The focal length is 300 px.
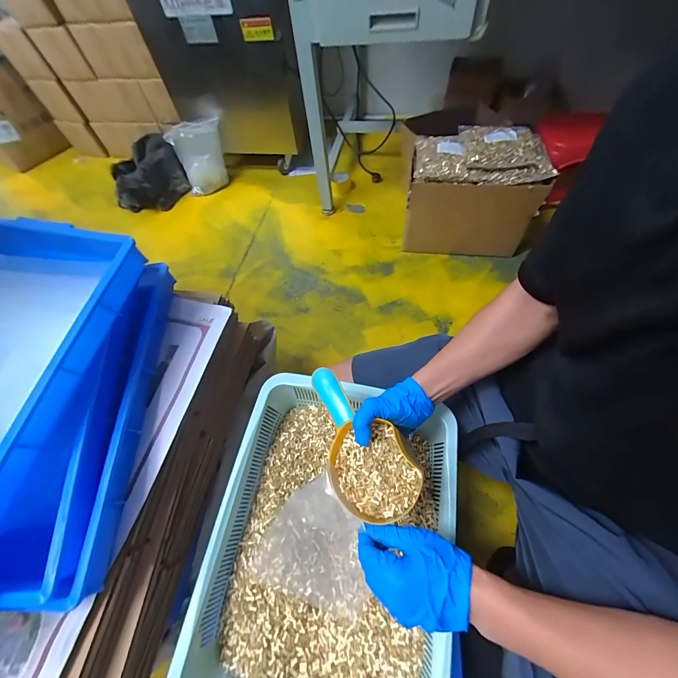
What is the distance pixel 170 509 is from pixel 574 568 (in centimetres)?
48.2

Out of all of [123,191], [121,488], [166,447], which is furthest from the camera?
[123,191]

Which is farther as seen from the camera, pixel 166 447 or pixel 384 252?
pixel 384 252

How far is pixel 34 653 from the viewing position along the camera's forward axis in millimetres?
314

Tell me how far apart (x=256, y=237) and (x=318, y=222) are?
0.790ft

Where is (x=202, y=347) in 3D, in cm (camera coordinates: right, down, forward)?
(-20.3, 1.3, 45.1)

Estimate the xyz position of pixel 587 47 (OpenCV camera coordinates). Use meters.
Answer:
(0.984, -1.153, 1.203)

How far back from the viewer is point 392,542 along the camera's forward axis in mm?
316

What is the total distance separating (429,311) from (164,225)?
112.5cm

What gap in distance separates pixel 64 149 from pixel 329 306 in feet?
5.90

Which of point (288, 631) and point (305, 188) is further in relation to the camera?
point (305, 188)

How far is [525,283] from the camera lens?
0.38 meters

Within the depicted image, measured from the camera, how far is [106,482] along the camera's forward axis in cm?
35.2

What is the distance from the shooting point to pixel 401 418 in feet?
1.25

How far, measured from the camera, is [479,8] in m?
0.64

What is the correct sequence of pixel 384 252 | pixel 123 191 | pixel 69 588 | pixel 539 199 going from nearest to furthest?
pixel 69 588 → pixel 539 199 → pixel 384 252 → pixel 123 191

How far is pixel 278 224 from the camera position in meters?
1.14

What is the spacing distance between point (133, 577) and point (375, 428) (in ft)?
1.12

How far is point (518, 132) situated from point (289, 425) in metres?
0.92

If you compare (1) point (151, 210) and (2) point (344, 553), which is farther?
(1) point (151, 210)

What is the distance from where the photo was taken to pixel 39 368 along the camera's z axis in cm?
35.7

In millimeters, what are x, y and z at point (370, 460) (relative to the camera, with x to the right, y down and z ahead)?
(38, 150, 374)

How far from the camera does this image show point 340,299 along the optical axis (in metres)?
0.97
